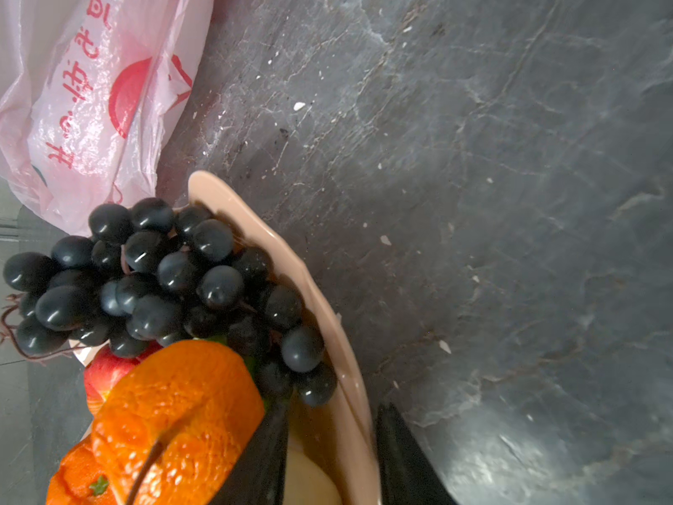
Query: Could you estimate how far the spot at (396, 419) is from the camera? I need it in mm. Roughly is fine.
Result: ~83 millimeters.
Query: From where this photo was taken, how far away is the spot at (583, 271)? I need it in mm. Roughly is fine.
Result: ~110 millimeters.
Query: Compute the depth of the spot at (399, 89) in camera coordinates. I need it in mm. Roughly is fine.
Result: ~151 millimeters.
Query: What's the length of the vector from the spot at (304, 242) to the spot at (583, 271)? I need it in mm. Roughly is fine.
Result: ~136 millimeters.
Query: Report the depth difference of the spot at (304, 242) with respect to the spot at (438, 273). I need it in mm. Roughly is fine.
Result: ~43 millimeters.
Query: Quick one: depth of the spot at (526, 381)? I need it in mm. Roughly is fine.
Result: ~118 millimeters.
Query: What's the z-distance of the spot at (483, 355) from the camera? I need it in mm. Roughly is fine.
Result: ~126 millimeters.
